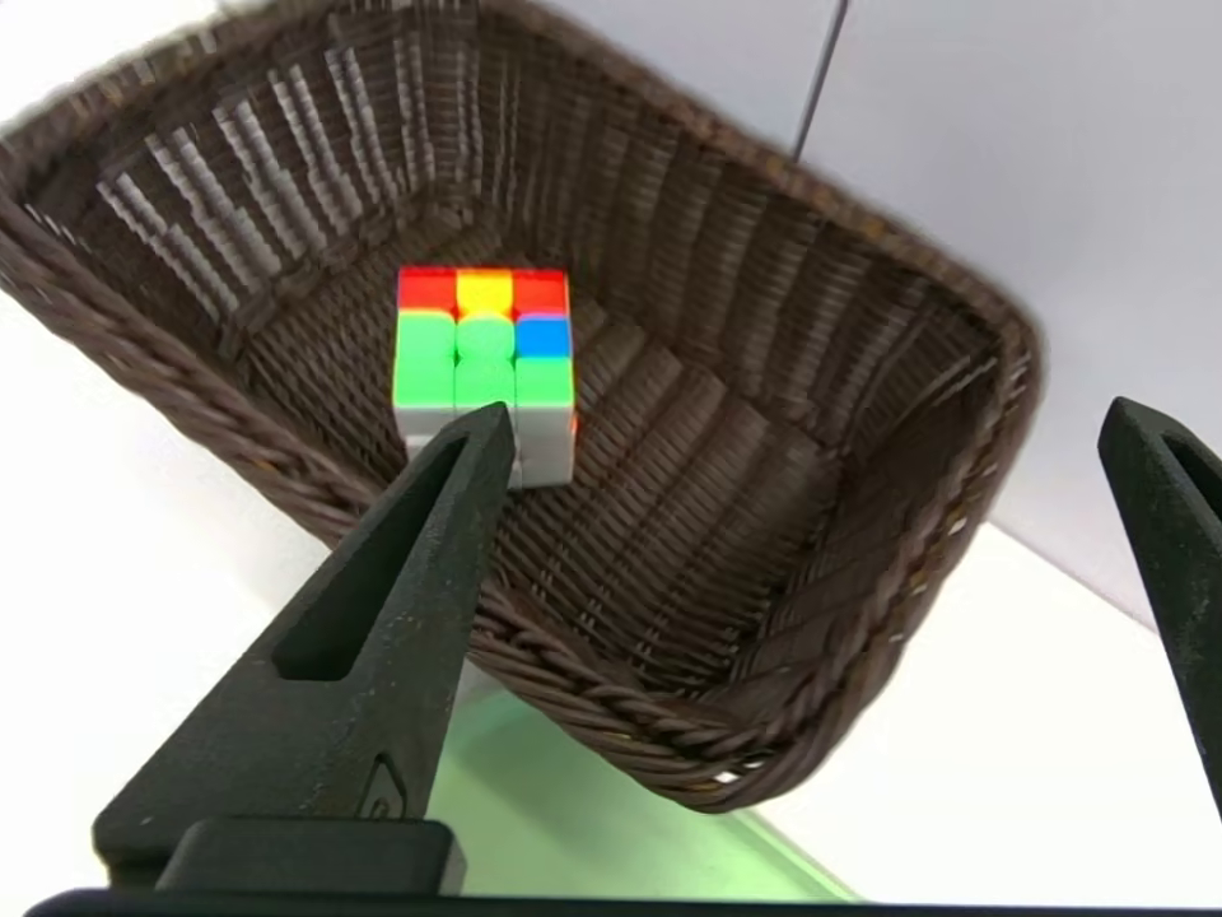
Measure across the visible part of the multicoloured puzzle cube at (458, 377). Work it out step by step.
True size: about 5.4 cm
Opposite edges: (393, 376), (574, 380)
Size in pixels = sqrt((574 - 393)^2 + (380 - 376)^2) = 181 px
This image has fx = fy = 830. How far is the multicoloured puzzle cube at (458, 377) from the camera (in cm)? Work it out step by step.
Distance from the camera = focal length * true size / size in pixels = 830 * 5.4 / 181 = 24.8 cm
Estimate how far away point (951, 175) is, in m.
0.270
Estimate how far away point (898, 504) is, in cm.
25.8
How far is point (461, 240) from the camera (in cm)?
36.6
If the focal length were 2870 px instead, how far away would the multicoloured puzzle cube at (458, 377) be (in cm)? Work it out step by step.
Distance from the camera = focal length * true size / size in pixels = 2870 * 5.4 / 181 = 85.6 cm
